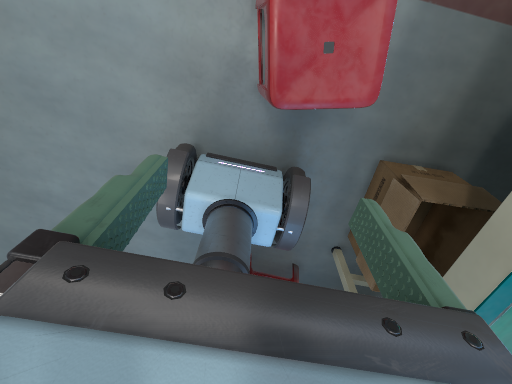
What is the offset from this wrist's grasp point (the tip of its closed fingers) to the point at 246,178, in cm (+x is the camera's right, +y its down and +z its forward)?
(-4.0, -5.1, 83.0)

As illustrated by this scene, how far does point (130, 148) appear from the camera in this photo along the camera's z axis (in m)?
1.201

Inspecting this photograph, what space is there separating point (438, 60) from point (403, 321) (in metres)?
1.261

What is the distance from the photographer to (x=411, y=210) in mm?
918

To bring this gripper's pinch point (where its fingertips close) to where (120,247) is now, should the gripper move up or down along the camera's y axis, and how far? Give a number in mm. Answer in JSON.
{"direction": "down", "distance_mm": 21}

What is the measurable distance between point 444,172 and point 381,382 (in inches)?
55.69

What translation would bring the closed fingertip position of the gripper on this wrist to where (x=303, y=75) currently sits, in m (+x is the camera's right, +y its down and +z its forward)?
(0.109, -0.280, 0.476)

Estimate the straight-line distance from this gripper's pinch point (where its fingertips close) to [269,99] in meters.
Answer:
0.565

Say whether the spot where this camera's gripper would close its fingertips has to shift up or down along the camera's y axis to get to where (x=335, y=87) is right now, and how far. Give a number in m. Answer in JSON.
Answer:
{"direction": "up", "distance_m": 0.255}

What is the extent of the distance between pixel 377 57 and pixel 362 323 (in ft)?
2.265

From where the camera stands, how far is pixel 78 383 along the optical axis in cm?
3.9

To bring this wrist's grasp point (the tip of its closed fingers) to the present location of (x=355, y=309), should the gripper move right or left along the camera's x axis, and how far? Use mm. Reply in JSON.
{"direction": "right", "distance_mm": 20}

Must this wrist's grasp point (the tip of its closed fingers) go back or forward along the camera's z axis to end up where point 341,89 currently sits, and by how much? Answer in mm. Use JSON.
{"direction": "forward", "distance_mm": 488}

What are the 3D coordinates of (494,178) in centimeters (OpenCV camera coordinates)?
(111.9, -6.3, 122.8)

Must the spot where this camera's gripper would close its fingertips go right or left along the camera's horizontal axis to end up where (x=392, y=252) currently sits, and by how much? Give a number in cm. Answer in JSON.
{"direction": "right", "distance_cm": 5.5}

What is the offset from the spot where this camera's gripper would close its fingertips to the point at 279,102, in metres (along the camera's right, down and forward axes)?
(0.055, -0.225, 0.505)

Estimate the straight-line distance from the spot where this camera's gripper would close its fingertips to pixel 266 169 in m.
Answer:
0.914

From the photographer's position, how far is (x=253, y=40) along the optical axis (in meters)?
0.980

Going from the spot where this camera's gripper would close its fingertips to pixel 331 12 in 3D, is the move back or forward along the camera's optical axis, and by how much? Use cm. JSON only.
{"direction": "forward", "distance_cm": 41.4}

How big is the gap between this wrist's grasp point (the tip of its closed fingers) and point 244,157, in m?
1.070
